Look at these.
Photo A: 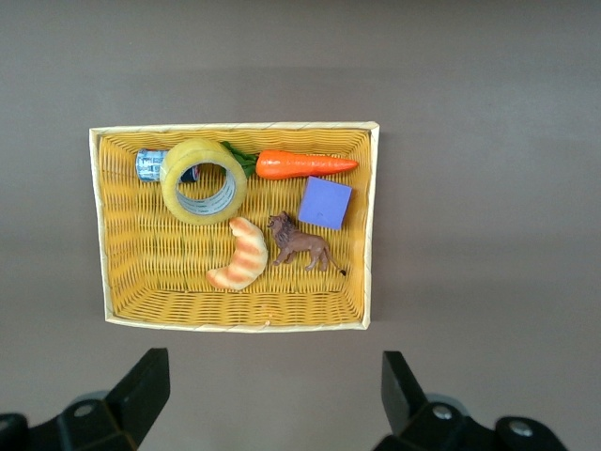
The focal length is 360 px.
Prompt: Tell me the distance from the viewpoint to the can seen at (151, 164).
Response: around 50.2 centimeters

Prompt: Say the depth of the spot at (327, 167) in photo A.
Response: around 51.4 centimeters

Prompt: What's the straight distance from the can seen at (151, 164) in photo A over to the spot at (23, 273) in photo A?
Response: around 30.6 centimeters

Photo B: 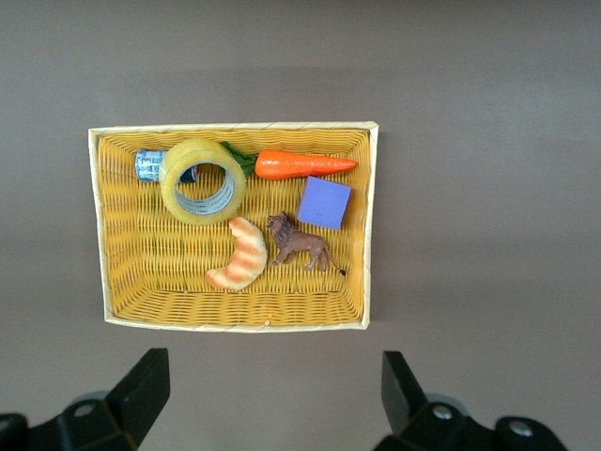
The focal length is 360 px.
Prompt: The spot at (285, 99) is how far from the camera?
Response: around 53.9 centimeters

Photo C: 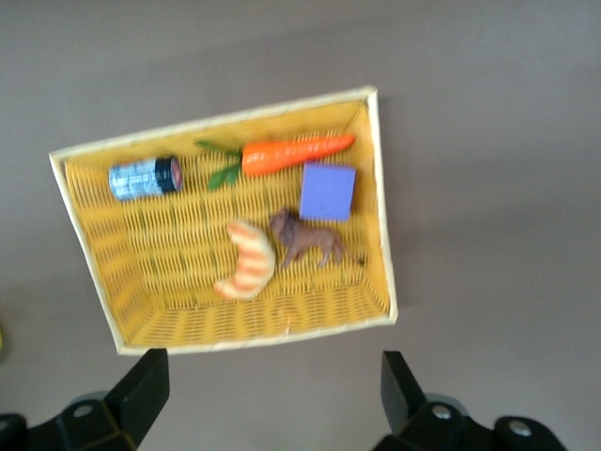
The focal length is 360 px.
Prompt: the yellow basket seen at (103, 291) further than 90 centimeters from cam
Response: no

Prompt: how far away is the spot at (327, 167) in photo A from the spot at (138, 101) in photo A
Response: around 30.2 centimeters

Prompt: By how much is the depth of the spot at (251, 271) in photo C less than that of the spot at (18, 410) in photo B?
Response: 13.2 centimeters

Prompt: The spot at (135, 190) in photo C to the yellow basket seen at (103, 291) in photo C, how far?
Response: around 14.8 centimeters

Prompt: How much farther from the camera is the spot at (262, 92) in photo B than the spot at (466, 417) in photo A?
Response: 43.4 centimeters

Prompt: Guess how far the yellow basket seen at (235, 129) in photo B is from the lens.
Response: around 48.7 centimeters

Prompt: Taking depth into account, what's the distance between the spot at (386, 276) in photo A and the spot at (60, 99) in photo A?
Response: around 56.9 centimeters

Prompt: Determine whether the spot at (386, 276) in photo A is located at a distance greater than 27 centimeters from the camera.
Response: yes

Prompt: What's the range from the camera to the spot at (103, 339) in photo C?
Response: around 56.7 centimeters

